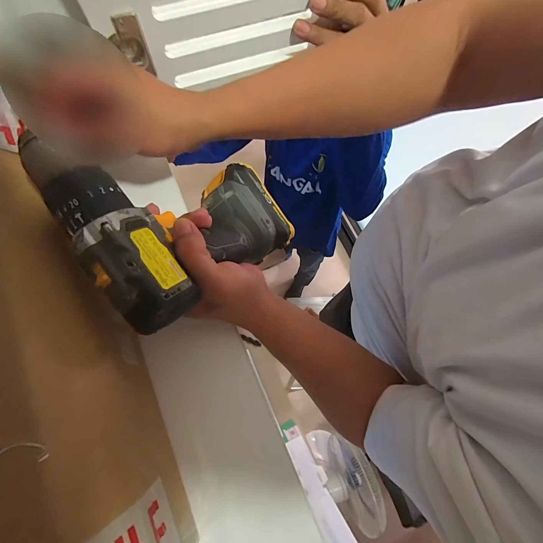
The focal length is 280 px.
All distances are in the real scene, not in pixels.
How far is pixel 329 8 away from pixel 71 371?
0.417 metres

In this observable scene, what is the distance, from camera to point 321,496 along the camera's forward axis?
1033 millimetres

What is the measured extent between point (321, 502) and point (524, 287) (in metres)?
1.180

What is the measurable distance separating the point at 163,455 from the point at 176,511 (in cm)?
3.9

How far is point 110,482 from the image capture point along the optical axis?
15.9 cm

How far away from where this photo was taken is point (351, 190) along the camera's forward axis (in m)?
0.971

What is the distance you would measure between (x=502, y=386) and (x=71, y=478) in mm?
249

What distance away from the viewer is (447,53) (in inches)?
9.74

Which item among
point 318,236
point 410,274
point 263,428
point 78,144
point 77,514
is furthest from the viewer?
point 318,236

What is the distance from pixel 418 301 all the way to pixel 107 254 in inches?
10.60

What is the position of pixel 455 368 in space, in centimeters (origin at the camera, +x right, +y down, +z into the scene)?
(13.2, 7.0, 20.5)

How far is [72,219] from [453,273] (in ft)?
0.975

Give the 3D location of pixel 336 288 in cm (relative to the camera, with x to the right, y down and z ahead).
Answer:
(49.9, 12.7, 216.9)

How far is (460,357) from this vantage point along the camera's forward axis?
0.198m

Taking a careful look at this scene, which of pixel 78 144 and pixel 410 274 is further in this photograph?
pixel 410 274

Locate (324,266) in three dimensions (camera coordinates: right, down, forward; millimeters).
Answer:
(413, -37, 2210)

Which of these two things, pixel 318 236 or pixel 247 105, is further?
pixel 318 236

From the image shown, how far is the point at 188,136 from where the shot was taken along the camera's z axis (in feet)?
0.866

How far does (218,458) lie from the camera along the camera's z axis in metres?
0.261

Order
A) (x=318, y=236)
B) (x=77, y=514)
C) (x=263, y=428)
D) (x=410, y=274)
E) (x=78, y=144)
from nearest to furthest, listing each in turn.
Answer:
(x=77, y=514) < (x=78, y=144) < (x=263, y=428) < (x=410, y=274) < (x=318, y=236)

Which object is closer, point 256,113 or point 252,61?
point 256,113

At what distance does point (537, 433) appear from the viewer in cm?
14.9

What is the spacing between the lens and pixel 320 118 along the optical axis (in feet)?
0.908
